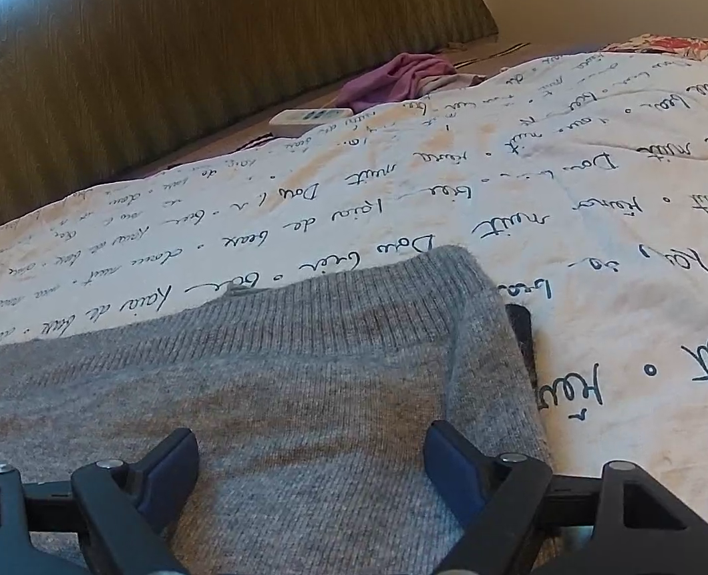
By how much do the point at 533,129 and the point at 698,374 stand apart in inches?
11.69

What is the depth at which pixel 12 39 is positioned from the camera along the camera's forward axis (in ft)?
2.514

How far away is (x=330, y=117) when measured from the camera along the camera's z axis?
2.568 feet

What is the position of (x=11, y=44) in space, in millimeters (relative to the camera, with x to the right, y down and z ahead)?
(-698, -528, 767)

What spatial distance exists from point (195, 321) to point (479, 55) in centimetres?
134.3

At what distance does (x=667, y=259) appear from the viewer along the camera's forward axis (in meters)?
0.190

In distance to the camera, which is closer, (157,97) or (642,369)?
(642,369)

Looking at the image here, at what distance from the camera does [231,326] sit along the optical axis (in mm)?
219

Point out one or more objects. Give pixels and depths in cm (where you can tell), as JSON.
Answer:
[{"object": "white remote", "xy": [312, 117]}, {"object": "green padded headboard", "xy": [185, 41], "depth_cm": 102.8}, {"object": "grey knitted garment", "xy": [252, 381], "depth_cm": 15.9}, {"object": "purple cloth", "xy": [399, 74], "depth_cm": 80.9}]

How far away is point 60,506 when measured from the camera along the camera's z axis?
0.249ft

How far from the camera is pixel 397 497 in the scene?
0.115m

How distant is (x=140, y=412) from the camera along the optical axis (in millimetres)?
157

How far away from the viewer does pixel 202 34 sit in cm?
105.1

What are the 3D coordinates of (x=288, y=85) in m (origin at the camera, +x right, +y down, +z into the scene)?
(-0.166, -0.540, 1.243)

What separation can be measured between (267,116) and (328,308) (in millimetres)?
1062

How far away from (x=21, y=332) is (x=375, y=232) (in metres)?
0.274

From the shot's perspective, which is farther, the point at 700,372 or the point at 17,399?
the point at 17,399
